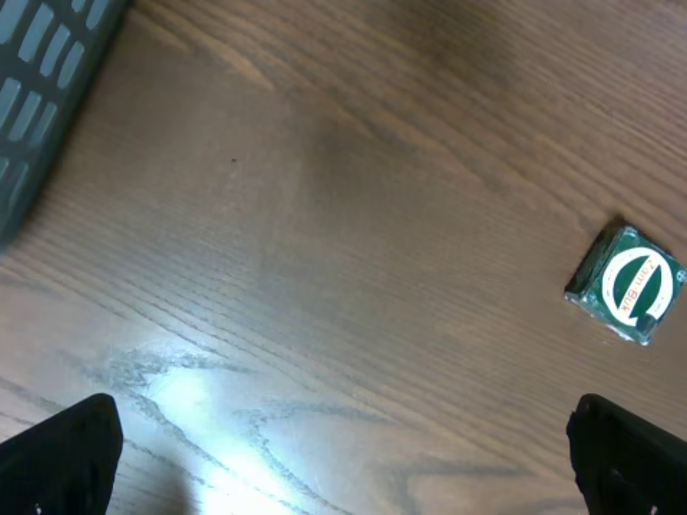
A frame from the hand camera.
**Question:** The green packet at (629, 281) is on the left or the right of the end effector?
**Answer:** right

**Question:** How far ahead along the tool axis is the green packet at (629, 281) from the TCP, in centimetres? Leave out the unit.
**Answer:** 21.6

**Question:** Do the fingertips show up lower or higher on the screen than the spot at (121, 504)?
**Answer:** higher

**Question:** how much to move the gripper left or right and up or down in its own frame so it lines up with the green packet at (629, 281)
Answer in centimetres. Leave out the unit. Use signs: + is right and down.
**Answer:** [20.4, 8.5]

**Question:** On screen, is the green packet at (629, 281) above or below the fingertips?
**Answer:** above

